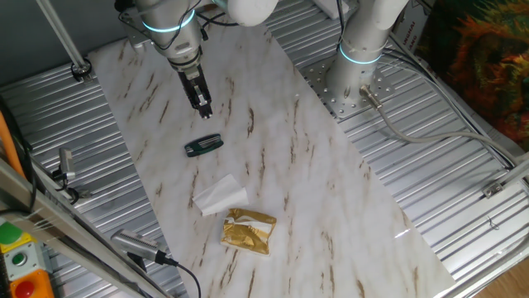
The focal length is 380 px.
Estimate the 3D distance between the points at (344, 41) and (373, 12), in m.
0.159
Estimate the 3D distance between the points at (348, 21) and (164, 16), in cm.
55.5
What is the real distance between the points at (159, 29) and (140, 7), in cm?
5.0
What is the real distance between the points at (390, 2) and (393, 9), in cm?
3.8
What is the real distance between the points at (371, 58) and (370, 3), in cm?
19.9
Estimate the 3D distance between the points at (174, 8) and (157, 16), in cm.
3.5
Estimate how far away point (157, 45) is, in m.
0.747
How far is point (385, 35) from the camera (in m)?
1.020
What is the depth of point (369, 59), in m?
1.082
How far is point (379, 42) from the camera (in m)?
1.033
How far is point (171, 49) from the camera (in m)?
0.739
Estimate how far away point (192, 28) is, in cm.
73.0
